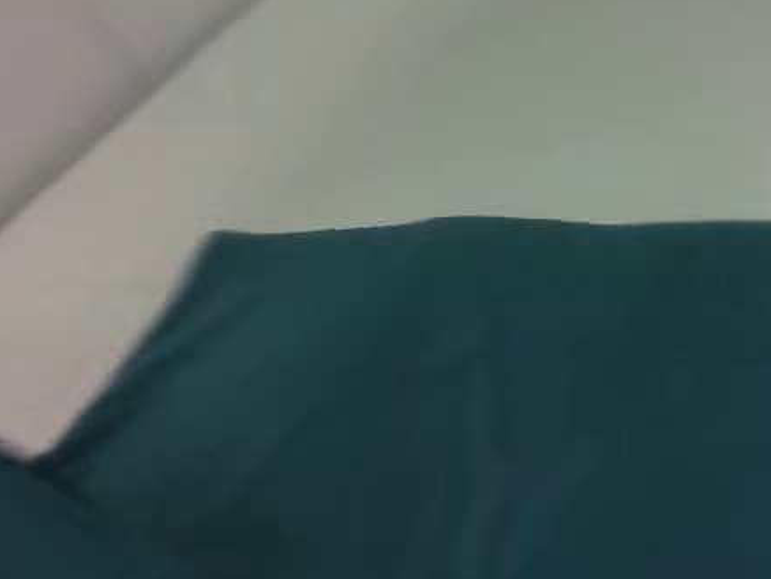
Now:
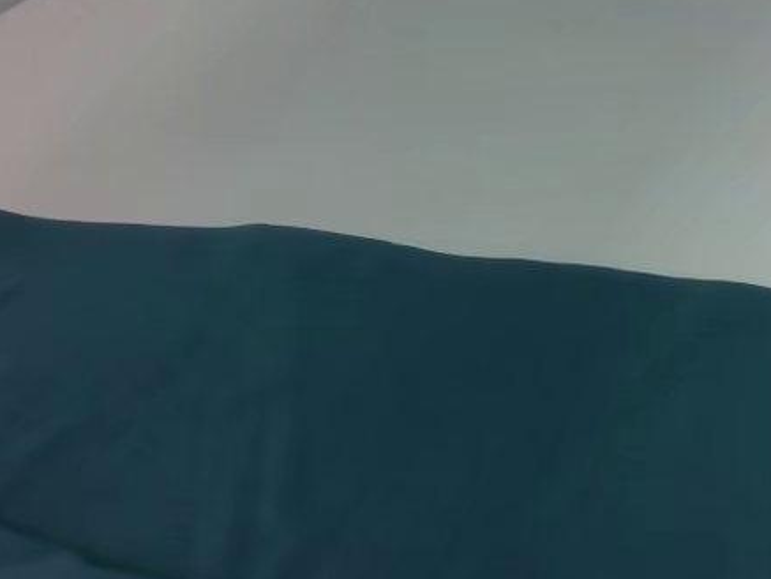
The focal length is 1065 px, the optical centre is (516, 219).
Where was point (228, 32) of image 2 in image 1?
[390, 45]
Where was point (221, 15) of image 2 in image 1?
[382, 29]
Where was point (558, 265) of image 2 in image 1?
[709, 222]
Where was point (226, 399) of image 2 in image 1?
[436, 373]
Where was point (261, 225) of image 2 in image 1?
[443, 218]
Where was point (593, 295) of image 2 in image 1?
[744, 246]
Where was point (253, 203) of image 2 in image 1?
[433, 200]
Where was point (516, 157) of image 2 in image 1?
[661, 126]
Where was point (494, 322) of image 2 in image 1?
[657, 280]
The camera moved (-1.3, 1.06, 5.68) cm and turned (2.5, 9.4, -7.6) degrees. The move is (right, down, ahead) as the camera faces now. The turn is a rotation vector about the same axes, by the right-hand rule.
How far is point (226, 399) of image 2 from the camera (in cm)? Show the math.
Match in image 1: (436, 373)
Lens distortion: small
With the camera's turn undone = (436, 373) rotated by (-2.5, -9.4, 7.6) degrees = (232, 401)
Shift in x = 232 - 226 = 6 px, too small to triangulate
Depth ~ 45.3 cm
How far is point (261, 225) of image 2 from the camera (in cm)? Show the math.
Match in image 1: (443, 218)
Lens distortion: small
With the camera's turn undone = (443, 218) rotated by (-2.5, -9.4, 7.6) degrees = (262, 243)
Shift in y = 243 - 225 = 18 px
Pixels from centre = 243 - 219 = 24 px
Depth = (focal length * move down - pixels from centre * move ahead) / shift = (1065 * 1.06 - 24 * 5.68) / 18 = (1128.9 - 136.32) / 18 = 992.58 / 18 = 55.1 cm
